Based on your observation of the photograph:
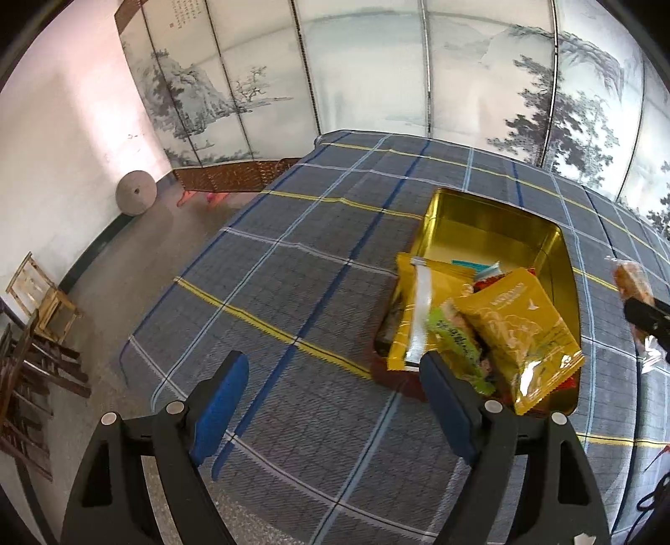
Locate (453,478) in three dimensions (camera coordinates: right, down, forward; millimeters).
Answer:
(90, 145, 138)

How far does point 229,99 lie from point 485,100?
1.238 m

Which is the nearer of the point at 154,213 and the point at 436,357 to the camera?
the point at 436,357

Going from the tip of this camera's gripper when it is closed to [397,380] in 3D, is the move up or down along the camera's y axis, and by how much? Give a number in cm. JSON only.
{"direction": "down", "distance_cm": 3.4}

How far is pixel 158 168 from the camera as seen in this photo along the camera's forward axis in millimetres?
2152

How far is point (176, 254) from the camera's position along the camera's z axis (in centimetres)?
145.5

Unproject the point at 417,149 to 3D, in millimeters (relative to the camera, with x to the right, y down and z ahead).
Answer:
(178, -288, 476)

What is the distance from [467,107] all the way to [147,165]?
2887 millimetres

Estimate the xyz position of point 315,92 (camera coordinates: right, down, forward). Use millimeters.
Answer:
(-80, -838, 893)

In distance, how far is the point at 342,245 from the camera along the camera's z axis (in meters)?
0.310

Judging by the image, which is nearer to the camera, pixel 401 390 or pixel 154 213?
pixel 401 390

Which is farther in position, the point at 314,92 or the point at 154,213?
the point at 154,213

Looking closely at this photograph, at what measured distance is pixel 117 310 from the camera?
4.040 ft

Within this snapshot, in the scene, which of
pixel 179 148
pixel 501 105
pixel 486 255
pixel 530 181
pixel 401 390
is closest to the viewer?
pixel 401 390

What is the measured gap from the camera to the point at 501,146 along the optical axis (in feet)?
2.480

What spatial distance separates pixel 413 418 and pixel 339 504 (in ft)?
0.292

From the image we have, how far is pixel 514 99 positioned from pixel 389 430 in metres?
1.072

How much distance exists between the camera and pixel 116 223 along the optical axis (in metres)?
1.900

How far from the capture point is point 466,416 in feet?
0.214

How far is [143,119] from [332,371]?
10.065 feet

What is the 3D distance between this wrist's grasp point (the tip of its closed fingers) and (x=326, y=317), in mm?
119

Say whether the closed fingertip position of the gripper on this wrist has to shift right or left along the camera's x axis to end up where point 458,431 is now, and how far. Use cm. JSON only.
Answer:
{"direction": "right", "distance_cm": 4.0}

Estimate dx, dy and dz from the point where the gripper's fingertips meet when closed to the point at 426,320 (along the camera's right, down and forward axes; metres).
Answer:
(0.063, -0.011, 0.037)

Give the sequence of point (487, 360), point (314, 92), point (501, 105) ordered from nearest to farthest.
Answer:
1. point (487, 360)
2. point (501, 105)
3. point (314, 92)

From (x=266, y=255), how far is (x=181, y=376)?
0.181 metres

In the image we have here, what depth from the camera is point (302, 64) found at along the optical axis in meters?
0.791

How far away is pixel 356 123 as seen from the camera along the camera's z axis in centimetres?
96.6
